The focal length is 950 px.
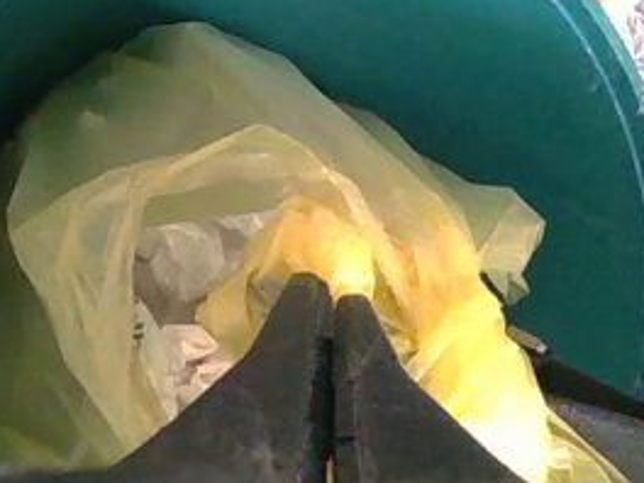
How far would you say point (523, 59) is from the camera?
0.338 m

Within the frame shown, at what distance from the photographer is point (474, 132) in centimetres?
36.5

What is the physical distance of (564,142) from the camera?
1.150 feet

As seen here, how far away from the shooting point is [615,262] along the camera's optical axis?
358 millimetres

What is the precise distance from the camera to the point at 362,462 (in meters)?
0.083

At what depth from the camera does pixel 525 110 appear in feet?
1.149

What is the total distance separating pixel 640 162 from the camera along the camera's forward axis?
1.100ft

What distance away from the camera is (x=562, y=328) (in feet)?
1.246

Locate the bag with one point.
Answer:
(171, 167)

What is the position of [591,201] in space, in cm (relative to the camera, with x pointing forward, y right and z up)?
(35.7, 10.2, 1.5)
